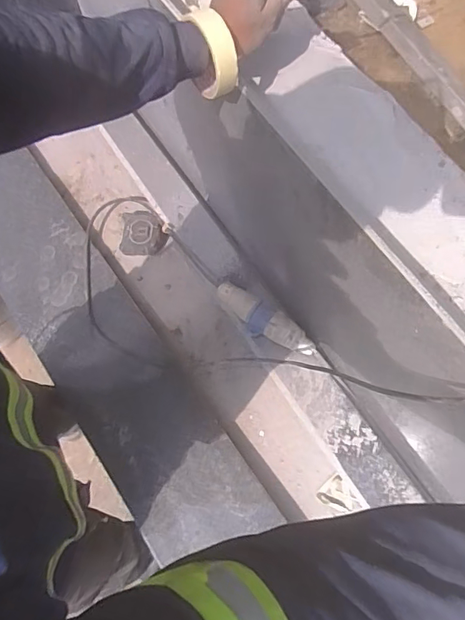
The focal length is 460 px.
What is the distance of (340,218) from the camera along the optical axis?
49.3cm

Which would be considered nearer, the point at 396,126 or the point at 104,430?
the point at 396,126

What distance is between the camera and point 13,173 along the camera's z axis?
3.286ft

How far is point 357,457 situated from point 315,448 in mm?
75

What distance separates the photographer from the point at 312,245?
0.75m

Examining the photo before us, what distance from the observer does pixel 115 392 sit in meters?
0.86

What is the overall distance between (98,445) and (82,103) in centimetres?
60.5

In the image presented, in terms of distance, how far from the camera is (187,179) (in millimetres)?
931

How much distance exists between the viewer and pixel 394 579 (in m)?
0.30

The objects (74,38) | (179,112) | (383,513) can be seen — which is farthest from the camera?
(179,112)

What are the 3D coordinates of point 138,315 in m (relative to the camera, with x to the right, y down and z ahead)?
(-0.184, 0.011, 0.903)

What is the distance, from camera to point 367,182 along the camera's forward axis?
1.695ft

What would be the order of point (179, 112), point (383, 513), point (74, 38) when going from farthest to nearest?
point (179, 112), point (74, 38), point (383, 513)

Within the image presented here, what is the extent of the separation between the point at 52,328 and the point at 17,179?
357 mm

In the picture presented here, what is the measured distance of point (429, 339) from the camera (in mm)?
486

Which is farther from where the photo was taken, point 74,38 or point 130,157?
point 130,157

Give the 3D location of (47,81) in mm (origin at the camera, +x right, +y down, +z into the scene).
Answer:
(-168, -207, 410)

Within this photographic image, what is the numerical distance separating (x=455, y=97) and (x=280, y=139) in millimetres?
342

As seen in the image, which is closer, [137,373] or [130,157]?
[137,373]

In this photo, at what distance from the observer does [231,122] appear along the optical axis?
23.47 inches

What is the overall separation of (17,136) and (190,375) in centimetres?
52.3

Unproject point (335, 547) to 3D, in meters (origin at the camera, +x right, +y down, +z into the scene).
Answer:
(0.068, 0.156, 0.314)

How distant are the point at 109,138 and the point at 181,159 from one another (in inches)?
7.55
